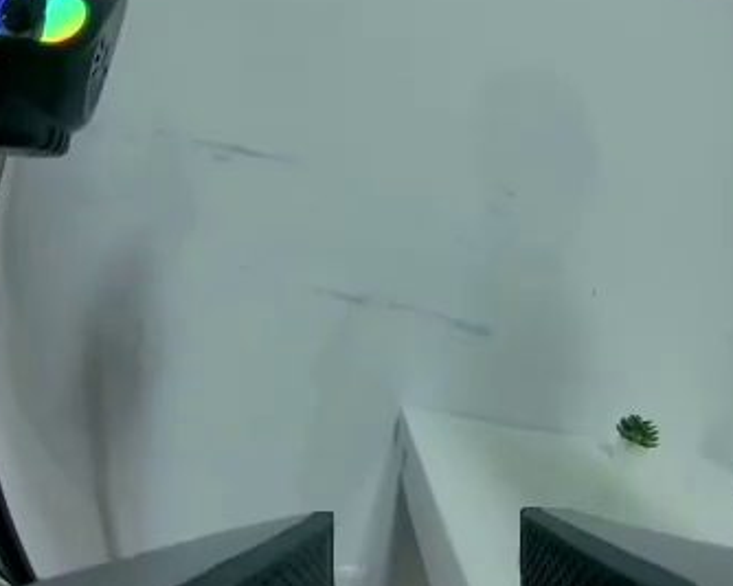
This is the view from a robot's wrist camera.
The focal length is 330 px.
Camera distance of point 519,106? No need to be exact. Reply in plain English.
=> I'd estimate 17 inches.
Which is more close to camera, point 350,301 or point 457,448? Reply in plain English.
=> Closer: point 457,448
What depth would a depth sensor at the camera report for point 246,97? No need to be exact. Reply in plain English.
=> Estimated at 16 inches.
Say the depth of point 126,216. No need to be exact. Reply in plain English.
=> It's roughly 16 inches from the lens.
